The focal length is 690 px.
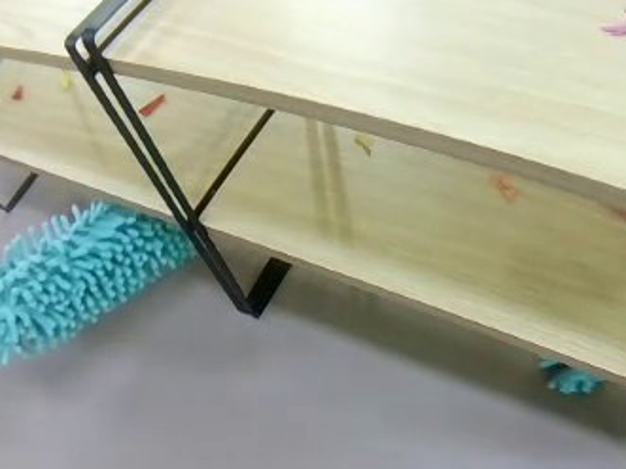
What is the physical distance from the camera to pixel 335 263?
0.500 metres

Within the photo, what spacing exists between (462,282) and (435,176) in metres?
0.099

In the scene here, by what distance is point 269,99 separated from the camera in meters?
0.365

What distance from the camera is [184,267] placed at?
2.418ft

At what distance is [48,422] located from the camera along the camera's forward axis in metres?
0.667

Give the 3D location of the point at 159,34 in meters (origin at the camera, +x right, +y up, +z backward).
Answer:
(-0.097, 0.126, -0.412)

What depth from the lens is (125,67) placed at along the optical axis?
408 mm

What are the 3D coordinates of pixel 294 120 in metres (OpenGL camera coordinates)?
(-0.018, 0.101, -0.597)

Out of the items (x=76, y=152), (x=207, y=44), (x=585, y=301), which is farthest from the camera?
(x=76, y=152)

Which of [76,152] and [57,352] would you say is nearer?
[76,152]

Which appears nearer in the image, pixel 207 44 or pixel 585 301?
pixel 207 44

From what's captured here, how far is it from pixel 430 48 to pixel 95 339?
513mm

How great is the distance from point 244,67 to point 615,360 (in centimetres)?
29.4

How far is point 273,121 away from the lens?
0.602m

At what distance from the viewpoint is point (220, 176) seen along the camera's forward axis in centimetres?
58.0

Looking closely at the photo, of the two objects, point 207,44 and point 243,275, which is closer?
point 207,44

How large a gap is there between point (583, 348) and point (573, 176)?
176 mm

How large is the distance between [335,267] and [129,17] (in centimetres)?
22.9

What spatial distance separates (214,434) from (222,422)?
0.51 inches

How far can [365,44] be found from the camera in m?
0.361

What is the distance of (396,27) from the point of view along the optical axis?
365 mm

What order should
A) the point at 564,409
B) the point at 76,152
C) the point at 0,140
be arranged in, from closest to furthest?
the point at 564,409, the point at 76,152, the point at 0,140

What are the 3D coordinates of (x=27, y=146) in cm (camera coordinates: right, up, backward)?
(-29.9, 9.7, -67.0)
